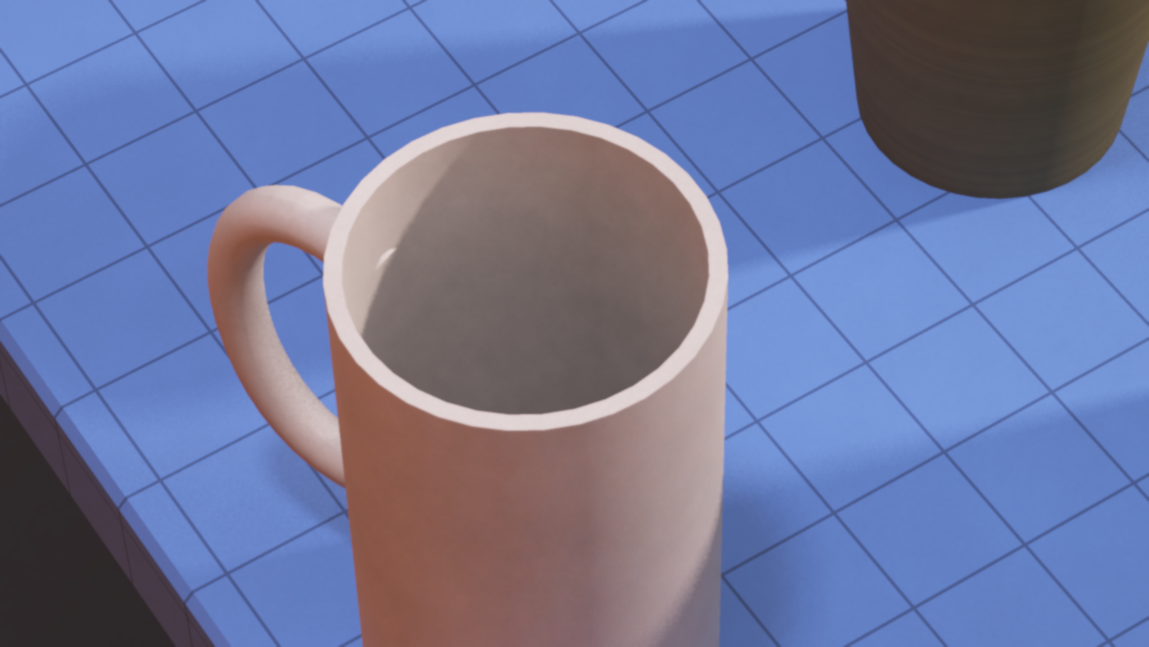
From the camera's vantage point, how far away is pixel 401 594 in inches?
26.49

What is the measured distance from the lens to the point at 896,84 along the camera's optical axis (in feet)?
2.539

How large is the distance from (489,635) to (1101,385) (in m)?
0.156

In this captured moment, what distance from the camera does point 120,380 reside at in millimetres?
769

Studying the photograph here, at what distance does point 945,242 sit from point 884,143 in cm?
2.6

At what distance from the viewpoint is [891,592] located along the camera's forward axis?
2.413 feet

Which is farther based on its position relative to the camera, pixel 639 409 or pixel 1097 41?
pixel 1097 41

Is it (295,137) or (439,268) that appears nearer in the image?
(439,268)

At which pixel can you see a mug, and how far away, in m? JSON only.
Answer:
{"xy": [507, 323], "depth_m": 0.700}

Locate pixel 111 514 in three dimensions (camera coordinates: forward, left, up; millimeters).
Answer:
(761, 90, -37)

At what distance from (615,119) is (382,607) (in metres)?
0.159

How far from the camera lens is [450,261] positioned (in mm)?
681

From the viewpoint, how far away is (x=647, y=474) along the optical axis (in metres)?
0.640

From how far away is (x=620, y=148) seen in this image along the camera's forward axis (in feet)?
2.151

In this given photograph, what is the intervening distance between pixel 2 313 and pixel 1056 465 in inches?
8.23

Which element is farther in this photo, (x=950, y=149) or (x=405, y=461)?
(x=950, y=149)

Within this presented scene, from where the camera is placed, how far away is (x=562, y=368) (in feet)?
2.332

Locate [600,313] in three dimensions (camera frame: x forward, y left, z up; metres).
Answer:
(0.695, -0.005, 0.002)
